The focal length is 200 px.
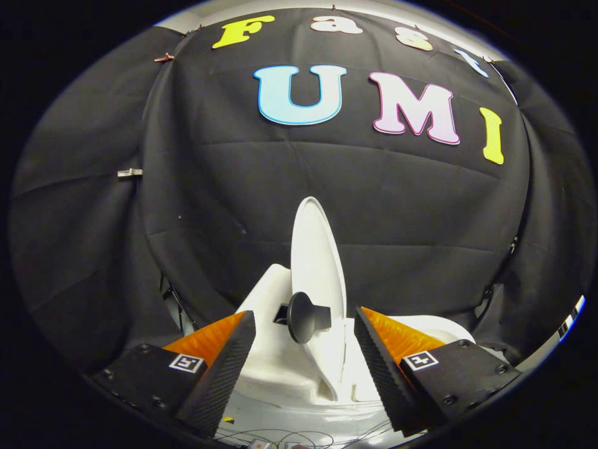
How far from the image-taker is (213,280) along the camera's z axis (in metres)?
0.883

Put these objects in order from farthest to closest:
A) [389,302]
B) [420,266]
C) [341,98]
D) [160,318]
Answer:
[160,318] > [389,302] > [420,266] > [341,98]

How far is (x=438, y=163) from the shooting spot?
611 mm

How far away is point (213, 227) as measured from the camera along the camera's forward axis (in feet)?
2.565

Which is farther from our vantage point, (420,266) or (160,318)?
(160,318)

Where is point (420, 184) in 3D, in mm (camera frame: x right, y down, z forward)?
(446, -176, 645)

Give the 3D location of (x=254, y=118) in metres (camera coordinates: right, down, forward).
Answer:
(-0.163, -0.437, 0.632)

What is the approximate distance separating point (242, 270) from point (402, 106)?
99.3 cm

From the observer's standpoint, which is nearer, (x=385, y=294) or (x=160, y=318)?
(x=385, y=294)

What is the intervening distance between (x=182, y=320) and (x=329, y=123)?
4.839ft

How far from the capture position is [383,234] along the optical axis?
0.716m

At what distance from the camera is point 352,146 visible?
2.101ft

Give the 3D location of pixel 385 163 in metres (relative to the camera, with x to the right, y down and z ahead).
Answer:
(0.300, -0.251, 0.643)

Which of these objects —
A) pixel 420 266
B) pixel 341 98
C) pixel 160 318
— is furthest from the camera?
pixel 160 318

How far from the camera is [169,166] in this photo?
0.715 meters

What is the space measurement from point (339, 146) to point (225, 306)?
98.5 cm

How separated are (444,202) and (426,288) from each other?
0.453 m

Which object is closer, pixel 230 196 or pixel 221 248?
pixel 230 196

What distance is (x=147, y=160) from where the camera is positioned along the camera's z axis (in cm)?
69.1

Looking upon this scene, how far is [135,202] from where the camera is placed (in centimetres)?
74.4

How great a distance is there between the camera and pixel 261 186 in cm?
70.4

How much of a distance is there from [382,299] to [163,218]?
108.0 centimetres

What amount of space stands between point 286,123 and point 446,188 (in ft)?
2.153
